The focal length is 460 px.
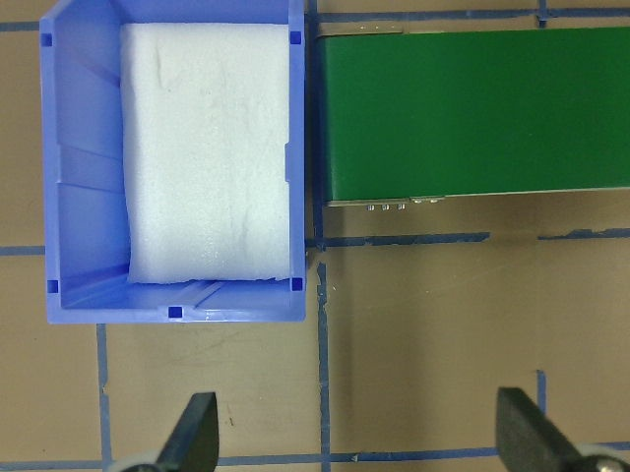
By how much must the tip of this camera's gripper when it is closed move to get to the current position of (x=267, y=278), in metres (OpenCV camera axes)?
(-0.063, -0.016, 0.301)

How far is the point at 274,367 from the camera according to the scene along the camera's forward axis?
49.8 cm

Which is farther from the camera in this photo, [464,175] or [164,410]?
[164,410]

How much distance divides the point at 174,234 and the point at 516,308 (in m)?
0.371

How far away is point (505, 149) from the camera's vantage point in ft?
1.376

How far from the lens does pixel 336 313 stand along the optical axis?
49.7cm

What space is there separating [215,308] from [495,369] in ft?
1.062

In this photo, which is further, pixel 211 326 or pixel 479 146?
pixel 211 326

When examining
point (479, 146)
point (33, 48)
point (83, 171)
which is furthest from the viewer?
point (33, 48)

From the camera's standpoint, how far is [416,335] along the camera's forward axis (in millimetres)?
499

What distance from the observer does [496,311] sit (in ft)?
1.638

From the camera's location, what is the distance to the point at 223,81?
453 mm

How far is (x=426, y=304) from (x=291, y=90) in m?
0.274

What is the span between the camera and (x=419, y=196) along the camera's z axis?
0.419 metres

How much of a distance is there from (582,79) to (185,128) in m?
0.378

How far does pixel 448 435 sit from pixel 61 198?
0.450m

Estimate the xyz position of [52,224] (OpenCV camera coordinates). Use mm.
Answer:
(-206, -10, 355)

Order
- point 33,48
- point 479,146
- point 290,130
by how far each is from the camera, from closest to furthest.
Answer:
point 290,130, point 479,146, point 33,48

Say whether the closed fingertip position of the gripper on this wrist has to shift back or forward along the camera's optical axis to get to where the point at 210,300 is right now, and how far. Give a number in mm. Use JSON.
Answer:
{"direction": "forward", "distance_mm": 225}

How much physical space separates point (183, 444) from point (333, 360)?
396 millimetres

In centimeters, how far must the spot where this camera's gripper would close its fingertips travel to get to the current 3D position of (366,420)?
37.2

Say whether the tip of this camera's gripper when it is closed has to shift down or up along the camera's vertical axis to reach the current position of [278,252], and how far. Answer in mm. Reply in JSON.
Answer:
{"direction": "up", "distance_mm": 43}

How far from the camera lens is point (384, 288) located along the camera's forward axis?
0.496 m

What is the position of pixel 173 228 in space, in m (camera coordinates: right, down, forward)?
(-0.143, -0.009, 0.454)

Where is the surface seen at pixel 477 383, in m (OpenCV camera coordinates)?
(0.176, 0.161, 0.502)

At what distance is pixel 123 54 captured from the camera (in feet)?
1.480

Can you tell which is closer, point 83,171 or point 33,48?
point 83,171
